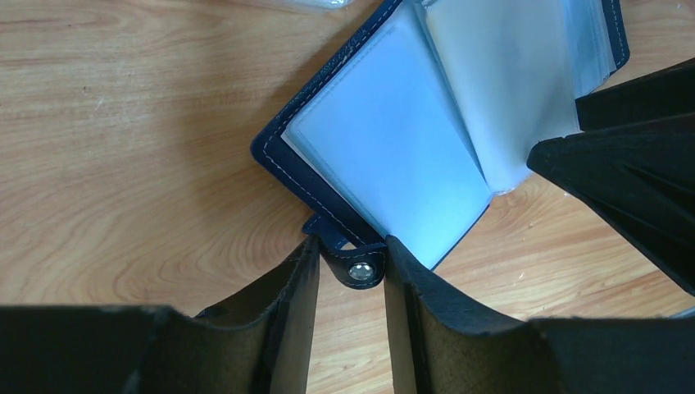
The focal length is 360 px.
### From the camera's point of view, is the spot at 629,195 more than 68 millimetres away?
yes

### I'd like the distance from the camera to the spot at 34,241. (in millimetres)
116 millimetres

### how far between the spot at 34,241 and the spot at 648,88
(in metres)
0.232 metres

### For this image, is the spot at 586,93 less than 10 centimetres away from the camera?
no

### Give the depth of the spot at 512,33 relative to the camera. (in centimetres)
13.6 centimetres

